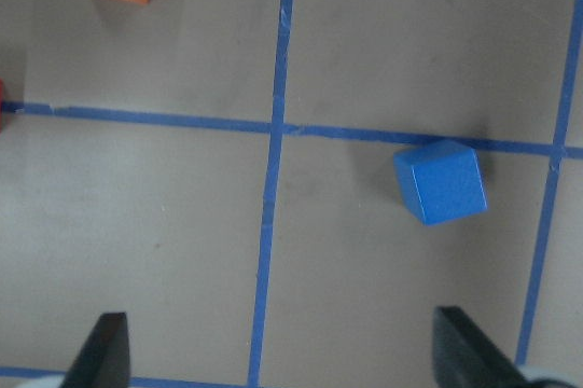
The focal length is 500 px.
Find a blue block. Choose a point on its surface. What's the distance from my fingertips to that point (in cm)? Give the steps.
Where the fingertips would meet: pixel (278, 324), depth ≈ 16.0 cm
Blue block: pixel (440, 181), depth ≈ 37.0 cm
Forward = object depth - fingertip depth = 37.0 - 16.0 = 21.0 cm
Right of the fingertips ≈ 13.4 cm
Down from the fingertips ≈ -2.7 cm
Straight-line distance = sqrt(forward^2 + right^2 + down^2) = sqrt(21.0^2 + 13.4^2 + (-2.7)^2) = 25.1 cm
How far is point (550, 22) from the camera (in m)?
0.403
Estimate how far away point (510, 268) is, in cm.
43.2
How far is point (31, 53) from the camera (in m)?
0.410
